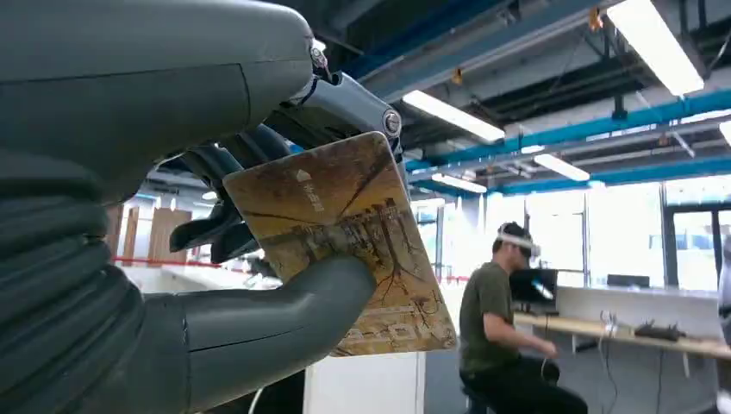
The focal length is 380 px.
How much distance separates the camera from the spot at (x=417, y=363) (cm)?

58.5cm

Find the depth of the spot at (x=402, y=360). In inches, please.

22.3in

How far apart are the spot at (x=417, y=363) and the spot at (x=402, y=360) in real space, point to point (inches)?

1.3in

